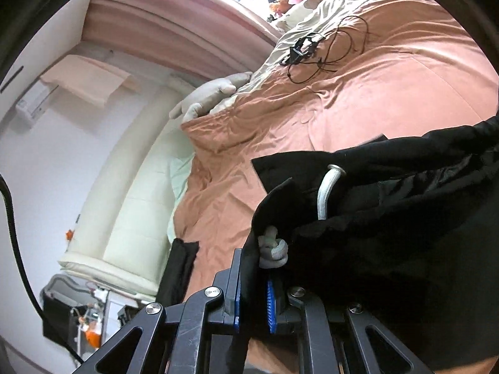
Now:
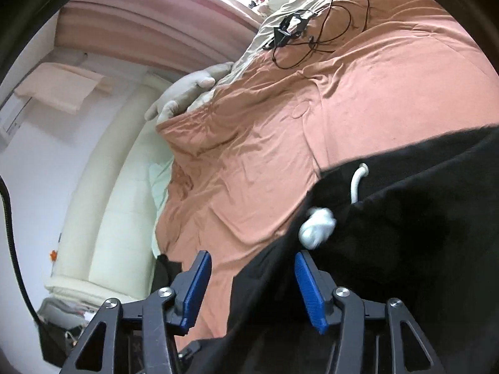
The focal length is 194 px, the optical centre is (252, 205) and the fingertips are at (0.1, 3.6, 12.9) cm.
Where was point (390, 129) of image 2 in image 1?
[368, 129]
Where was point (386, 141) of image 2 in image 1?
[364, 137]
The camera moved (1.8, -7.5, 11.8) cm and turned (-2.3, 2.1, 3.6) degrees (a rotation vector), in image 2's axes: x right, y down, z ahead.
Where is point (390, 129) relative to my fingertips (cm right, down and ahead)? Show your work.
In image 1: (368, 129)
Lens distortion: too large to triangulate
Depth ≈ 20.2 cm
Right of the camera ≈ 19.1 cm
Down from the camera ≈ -10.4 cm
From the fingertips = (right, down, depth) - fingertips = (19.1, -10.4, 20.2) - (0.1, 3.6, 12.9) = (19.0, -14.0, 7.3) cm
Would the fingertips close on that exact spot? no
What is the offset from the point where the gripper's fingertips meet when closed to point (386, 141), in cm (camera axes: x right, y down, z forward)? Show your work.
In image 1: (364, 137)
Lens distortion: too large to triangulate
Depth ≈ 20.5 cm
Right of the camera ≈ 18.1 cm
Down from the camera ≈ -8.6 cm
From the fingertips = (right, down, depth) - fingertips = (18.1, -8.6, 20.5) - (0.1, 3.6, 12.9) = (18.0, -12.2, 7.6) cm
Would the fingertips close on that exact spot? no
